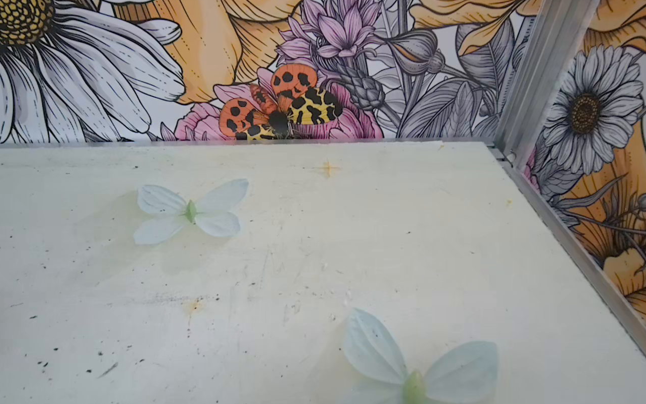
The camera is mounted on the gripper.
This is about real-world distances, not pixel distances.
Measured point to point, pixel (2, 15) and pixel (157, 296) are 33 cm apart.
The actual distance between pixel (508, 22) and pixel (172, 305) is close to 44 cm.
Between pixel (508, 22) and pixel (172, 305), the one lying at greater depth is pixel (508, 22).
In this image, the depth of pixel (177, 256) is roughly 28 cm.
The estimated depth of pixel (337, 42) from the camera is 40 cm.
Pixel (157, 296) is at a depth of 25 cm.
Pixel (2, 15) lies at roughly 37 cm from the camera.
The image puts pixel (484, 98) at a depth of 44 cm.
